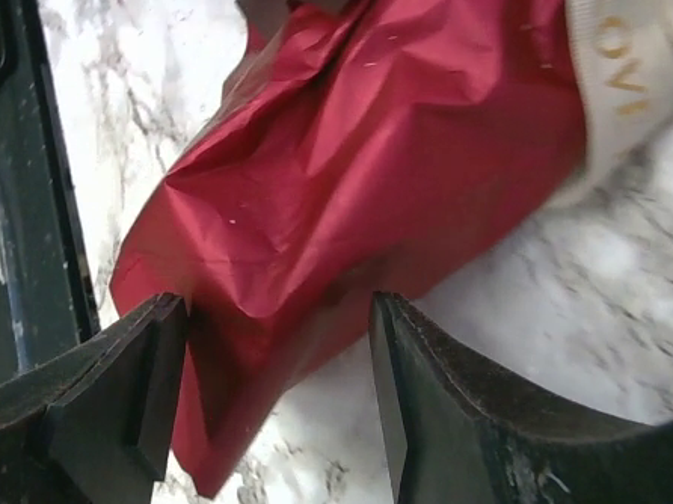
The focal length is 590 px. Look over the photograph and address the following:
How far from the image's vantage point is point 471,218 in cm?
14.2

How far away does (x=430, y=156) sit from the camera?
129mm

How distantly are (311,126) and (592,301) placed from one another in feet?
0.29

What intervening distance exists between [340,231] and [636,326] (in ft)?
0.27

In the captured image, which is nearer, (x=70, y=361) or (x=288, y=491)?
(x=70, y=361)

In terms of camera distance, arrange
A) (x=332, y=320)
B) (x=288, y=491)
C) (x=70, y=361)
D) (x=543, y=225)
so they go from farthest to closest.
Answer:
(x=288, y=491) → (x=543, y=225) → (x=332, y=320) → (x=70, y=361)

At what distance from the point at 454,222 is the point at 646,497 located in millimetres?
103

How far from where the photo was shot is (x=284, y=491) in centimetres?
22.3

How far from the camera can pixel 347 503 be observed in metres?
0.21

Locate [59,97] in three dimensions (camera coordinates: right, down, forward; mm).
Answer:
(-164, -92, 336)

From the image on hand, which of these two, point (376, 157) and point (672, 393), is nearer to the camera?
point (376, 157)

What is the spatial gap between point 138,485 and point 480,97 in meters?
0.10

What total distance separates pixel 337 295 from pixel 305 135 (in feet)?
0.13

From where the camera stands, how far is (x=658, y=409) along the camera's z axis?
15.2 cm

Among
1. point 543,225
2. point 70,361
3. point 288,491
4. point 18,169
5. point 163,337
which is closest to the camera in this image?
point 70,361

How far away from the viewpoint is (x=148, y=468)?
113 millimetres

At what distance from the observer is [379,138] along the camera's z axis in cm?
12.6

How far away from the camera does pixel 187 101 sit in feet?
0.87

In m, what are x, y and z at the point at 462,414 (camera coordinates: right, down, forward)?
(0.015, 0.020, 0.074)

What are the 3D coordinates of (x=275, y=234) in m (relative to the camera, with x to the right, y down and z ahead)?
(-0.014, -0.004, 0.134)

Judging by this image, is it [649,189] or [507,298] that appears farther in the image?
[507,298]

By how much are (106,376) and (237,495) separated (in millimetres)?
167

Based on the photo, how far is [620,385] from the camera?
15.7cm
